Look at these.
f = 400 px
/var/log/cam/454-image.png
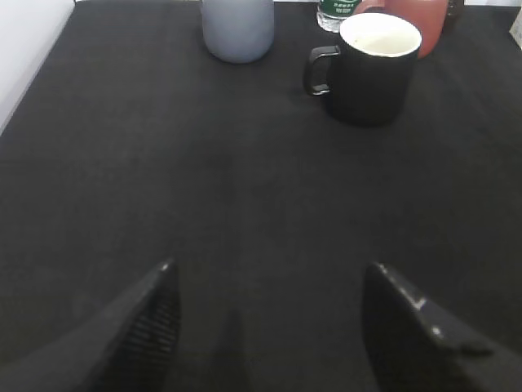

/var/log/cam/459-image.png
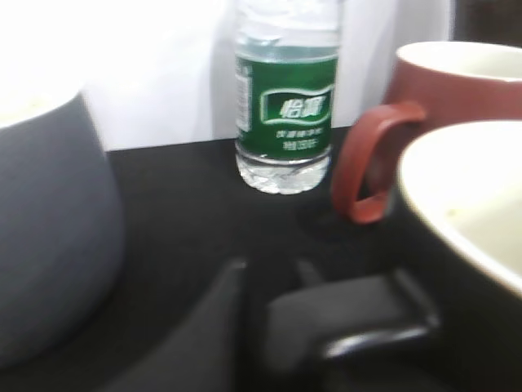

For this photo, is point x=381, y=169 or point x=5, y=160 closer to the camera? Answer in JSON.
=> {"estimate": "point x=5, y=160"}
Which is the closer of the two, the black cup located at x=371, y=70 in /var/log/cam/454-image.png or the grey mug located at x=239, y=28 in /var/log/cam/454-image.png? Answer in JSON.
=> {"estimate": "black cup"}
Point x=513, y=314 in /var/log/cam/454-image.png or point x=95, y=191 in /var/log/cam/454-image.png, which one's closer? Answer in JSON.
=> {"estimate": "point x=513, y=314 in /var/log/cam/454-image.png"}
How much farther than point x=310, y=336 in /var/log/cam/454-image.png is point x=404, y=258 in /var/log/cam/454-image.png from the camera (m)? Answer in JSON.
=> {"estimate_m": 0.044}
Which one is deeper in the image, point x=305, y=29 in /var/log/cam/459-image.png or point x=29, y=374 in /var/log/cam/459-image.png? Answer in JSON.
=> {"estimate": "point x=305, y=29 in /var/log/cam/459-image.png"}
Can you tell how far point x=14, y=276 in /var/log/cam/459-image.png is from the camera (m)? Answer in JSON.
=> {"estimate_m": 0.118}
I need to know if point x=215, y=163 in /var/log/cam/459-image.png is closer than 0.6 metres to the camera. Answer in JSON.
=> {"estimate": true}
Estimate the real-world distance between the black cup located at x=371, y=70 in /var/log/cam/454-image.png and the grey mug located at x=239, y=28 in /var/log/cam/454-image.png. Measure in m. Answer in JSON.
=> {"estimate_m": 0.167}
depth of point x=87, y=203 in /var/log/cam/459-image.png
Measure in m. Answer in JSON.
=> {"estimate_m": 0.135}
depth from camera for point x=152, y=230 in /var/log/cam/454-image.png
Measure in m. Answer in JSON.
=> {"estimate_m": 0.338}
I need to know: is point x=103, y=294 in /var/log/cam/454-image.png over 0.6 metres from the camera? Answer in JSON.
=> {"estimate": false}
